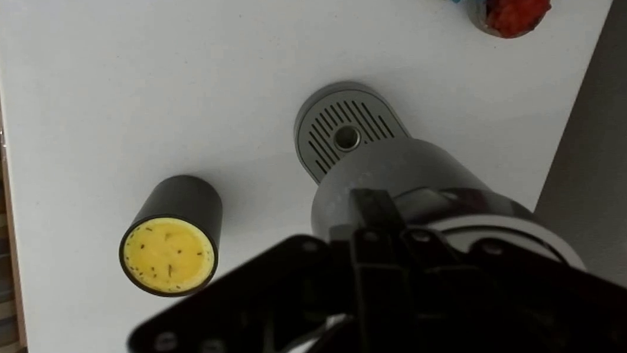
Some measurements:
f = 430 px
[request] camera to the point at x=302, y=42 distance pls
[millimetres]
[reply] 446 millimetres, roughly.
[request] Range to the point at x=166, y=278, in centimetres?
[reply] It's 42.5 centimetres away.
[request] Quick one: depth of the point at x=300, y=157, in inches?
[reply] The point at x=300, y=157 sits about 18.9 inches away.
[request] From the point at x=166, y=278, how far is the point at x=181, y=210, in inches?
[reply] I'd say 2.8 inches.
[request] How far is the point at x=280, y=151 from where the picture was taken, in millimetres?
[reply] About 491 millimetres from the camera.
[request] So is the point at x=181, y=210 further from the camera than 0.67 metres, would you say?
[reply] No
